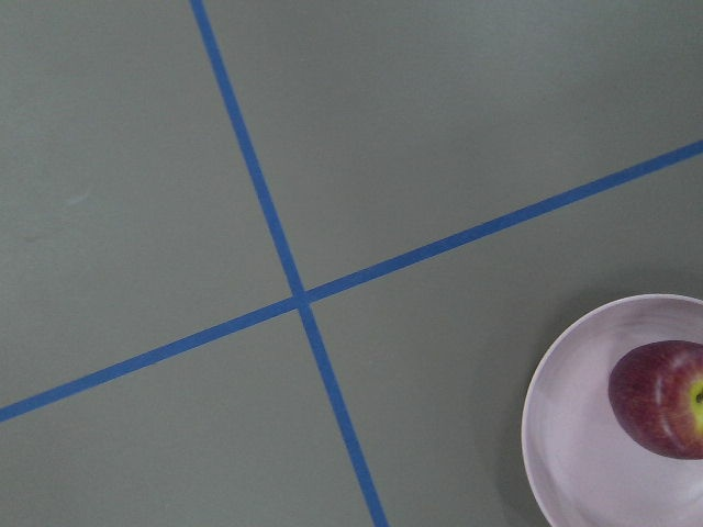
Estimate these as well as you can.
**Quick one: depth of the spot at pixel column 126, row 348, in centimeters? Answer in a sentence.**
Relative to the camera, the spot at pixel column 126, row 348 sits at a depth of 39.9 centimeters.

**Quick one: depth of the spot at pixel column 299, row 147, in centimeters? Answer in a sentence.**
Relative to the camera, the spot at pixel column 299, row 147 sits at a depth of 41.5 centimeters.

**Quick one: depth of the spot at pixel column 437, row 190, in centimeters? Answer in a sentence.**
Relative to the camera, the spot at pixel column 437, row 190 sits at a depth of 40.7 centimeters.

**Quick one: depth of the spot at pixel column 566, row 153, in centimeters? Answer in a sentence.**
Relative to the camera, the spot at pixel column 566, row 153 sits at a depth of 40.8 centimeters.

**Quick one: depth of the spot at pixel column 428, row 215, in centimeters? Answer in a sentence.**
Relative to the camera, the spot at pixel column 428, row 215 sits at a depth of 40.5 centimeters.

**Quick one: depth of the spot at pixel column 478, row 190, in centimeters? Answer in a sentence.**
Relative to the camera, the spot at pixel column 478, row 190 sits at a depth of 40.6 centimeters.

